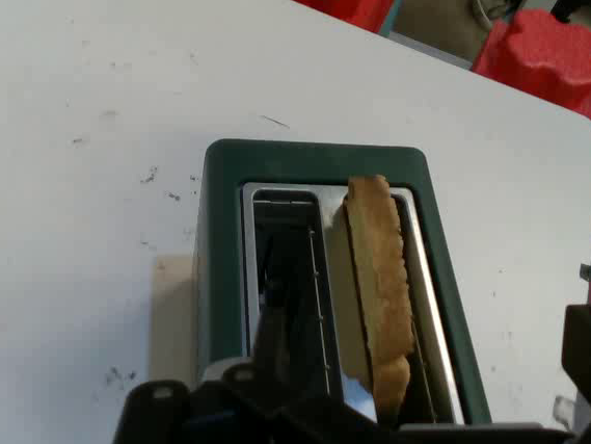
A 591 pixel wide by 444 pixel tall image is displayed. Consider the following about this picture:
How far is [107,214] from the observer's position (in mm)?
484

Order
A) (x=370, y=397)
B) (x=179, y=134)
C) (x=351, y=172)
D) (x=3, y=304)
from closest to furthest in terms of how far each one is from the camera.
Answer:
1. (x=370, y=397)
2. (x=351, y=172)
3. (x=3, y=304)
4. (x=179, y=134)

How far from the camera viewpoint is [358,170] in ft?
1.115

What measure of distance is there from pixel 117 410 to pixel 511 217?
1.170 ft

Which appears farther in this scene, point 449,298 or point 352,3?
point 352,3

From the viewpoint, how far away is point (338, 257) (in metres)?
0.307

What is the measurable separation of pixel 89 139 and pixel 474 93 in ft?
1.218

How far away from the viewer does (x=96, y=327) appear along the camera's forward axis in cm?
43.4

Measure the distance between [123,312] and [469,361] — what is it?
0.252 meters

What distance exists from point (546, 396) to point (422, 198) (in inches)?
8.60

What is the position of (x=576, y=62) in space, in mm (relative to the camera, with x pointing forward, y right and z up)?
(755, 339, 192)

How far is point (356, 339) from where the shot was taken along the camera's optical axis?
0.934 ft

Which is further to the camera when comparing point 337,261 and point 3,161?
point 3,161

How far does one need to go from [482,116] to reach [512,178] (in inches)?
2.98

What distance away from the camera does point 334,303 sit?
0.957 feet

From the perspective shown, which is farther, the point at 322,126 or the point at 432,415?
the point at 322,126

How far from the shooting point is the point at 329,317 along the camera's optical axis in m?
0.292

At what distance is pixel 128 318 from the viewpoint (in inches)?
17.36

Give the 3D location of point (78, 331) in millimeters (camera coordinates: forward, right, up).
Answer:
(431, -146, -74)

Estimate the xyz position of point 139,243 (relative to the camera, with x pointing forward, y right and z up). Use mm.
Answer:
(475, -117, -16)

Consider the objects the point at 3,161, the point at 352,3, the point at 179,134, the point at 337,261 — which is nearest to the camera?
the point at 337,261

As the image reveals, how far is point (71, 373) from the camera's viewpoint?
414mm

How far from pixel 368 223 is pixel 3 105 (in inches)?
15.24
